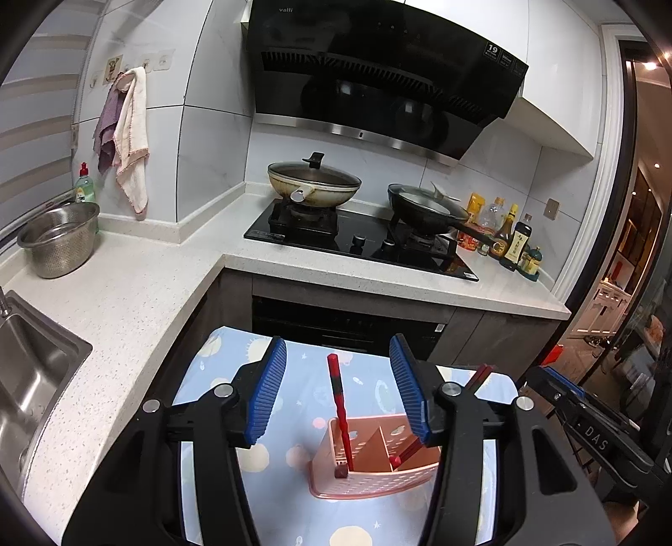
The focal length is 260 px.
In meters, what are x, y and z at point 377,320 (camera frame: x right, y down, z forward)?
(0.118, 0.140, 0.735)

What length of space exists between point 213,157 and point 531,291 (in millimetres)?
1284

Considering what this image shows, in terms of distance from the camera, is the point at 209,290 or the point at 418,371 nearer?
the point at 418,371

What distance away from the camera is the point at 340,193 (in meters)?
0.77

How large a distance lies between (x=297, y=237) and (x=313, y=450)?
58.2 cm

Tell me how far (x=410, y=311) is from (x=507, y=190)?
3.155 feet

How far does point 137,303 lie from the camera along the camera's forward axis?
376 millimetres

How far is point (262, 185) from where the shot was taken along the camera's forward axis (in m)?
1.09

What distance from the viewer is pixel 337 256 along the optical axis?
0.72 meters

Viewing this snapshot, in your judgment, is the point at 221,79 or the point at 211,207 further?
the point at 211,207

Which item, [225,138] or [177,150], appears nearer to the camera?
[177,150]

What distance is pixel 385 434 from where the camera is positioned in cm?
25.1

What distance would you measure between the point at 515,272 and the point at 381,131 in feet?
2.82

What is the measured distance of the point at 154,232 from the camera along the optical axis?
22.17 inches

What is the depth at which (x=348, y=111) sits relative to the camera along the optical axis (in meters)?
0.85

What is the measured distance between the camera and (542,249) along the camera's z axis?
0.98m

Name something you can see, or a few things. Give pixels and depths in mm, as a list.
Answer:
- range hood (378, 84): 732 mm

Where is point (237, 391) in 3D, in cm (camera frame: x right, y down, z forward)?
(-3.3, 4.0, 7.6)
